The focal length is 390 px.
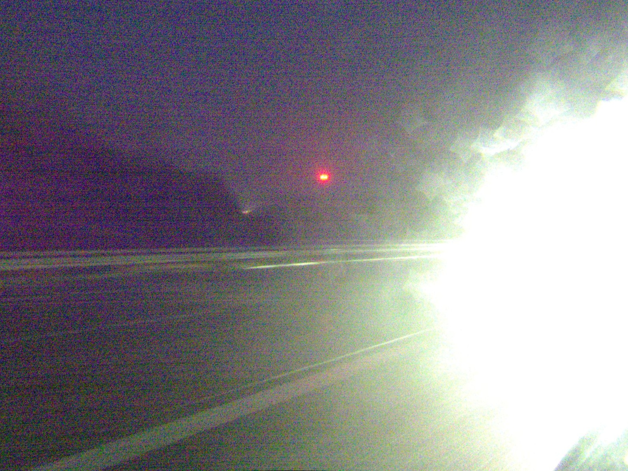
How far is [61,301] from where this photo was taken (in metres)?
7.87

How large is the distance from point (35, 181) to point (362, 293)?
57.7 ft

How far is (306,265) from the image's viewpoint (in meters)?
18.7

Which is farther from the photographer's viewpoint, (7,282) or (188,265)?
(188,265)

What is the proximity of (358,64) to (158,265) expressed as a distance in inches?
587

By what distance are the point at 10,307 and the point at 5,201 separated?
1129 cm

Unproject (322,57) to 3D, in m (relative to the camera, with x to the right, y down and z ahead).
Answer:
(0.02, -0.51, 1.16)

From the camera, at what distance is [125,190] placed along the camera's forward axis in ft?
69.6

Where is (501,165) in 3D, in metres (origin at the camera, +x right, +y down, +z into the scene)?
(1.06, -0.39, 2.29)

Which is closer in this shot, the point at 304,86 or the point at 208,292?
the point at 304,86

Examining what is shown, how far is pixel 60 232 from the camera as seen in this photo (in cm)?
1611

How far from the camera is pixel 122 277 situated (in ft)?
42.1

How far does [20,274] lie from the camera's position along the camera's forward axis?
11.6m

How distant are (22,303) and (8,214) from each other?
10.7 metres

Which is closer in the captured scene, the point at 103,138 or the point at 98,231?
the point at 98,231

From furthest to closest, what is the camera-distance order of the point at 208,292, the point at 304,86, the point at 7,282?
the point at 7,282
the point at 208,292
the point at 304,86

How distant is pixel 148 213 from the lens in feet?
66.0

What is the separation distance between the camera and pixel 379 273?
1551cm

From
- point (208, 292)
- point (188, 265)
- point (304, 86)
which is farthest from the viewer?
point (188, 265)

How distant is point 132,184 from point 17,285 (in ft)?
40.5

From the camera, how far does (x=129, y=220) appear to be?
1961 centimetres

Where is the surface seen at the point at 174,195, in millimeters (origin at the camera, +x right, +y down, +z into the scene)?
(-8399, -2310, 22914)

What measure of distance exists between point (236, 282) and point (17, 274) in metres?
6.86
